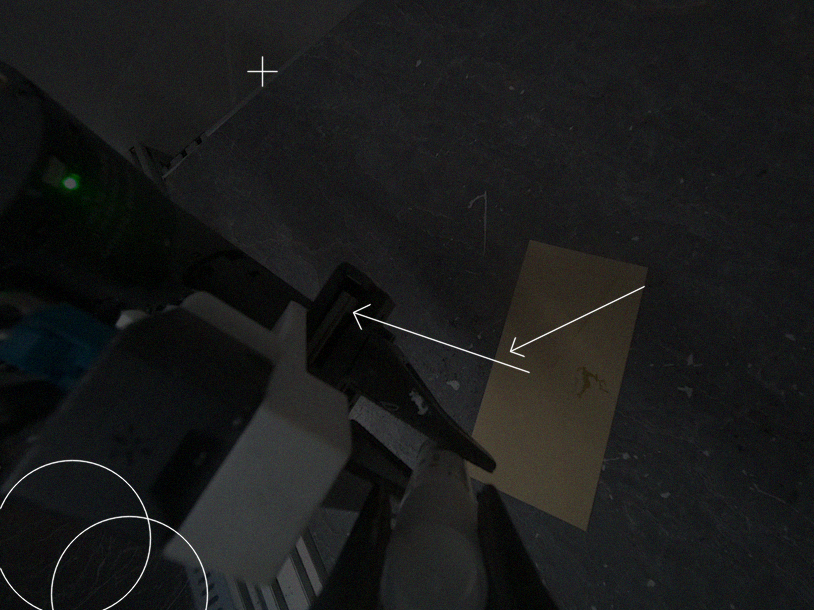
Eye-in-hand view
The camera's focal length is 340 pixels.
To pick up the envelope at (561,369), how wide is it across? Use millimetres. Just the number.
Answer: 111
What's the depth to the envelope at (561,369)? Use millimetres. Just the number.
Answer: 311
